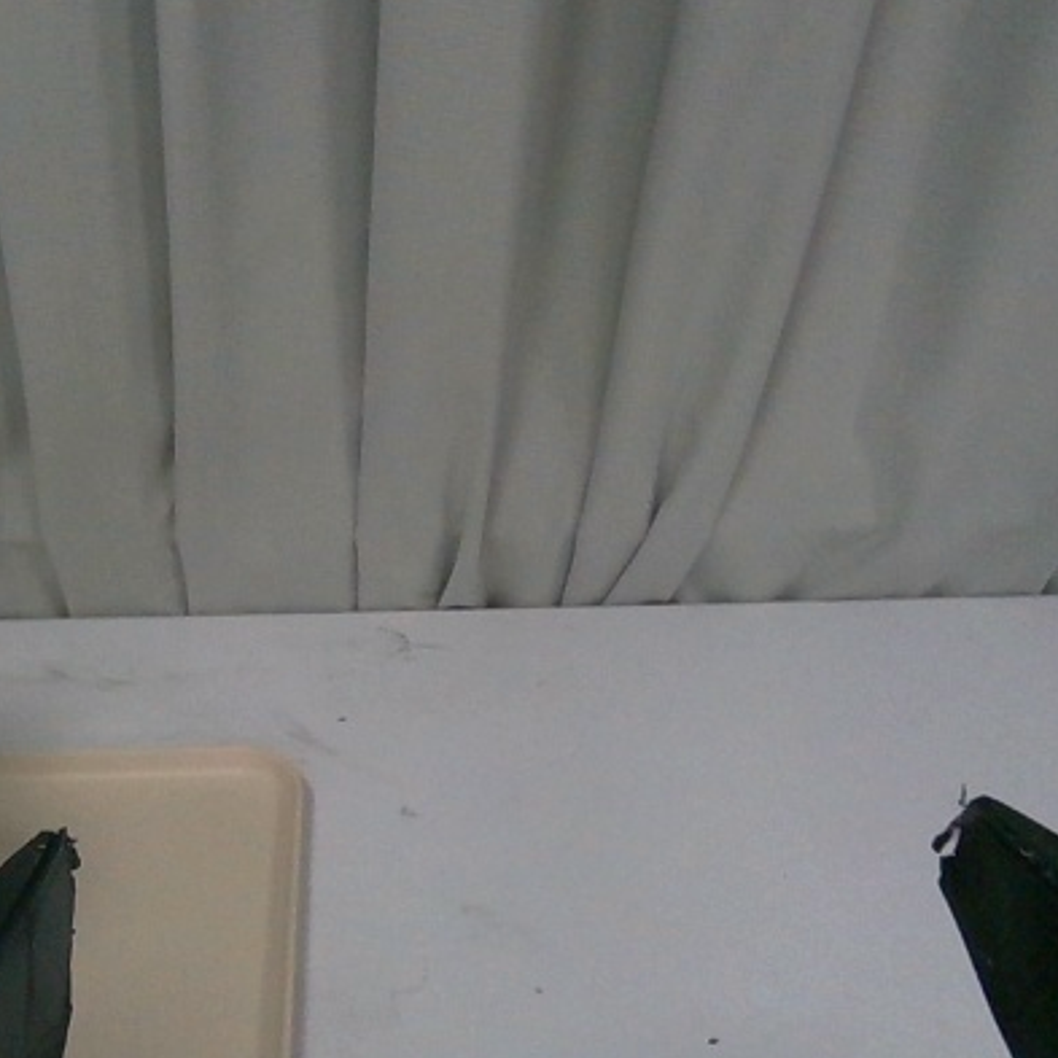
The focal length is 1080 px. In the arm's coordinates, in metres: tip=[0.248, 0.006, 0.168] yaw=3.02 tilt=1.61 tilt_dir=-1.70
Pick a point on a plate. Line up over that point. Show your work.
Plate: at (195, 962)
Going straight down, the gripper lands: below the image
Gap right in the image: about -0.084 m
Gap up in the image: about 0.220 m
Image right, in the arm's axes = (cos(yaw), sin(yaw)) = (cos(3.02), sin(3.02)) = (-0.993, 0.121)
Image up, in the arm's axes = (-sin(yaw), cos(yaw)) = (-0.121, -0.993)
Move = gap right * image right + gap up * image up = -0.084 * (-0.993, 0.121) + 0.220 * (-0.121, -0.993) = (0.057, -0.229) m
New position = tip + move = (0.248, 0.006) + (0.057, -0.229) = (0.305, -0.223) m
Distance to move = sqrt(0.057^2 + (-0.229)^2) = 0.236 m
Lined up to begin with (within 0.02 m)? 0.236 >= 0.02, so no
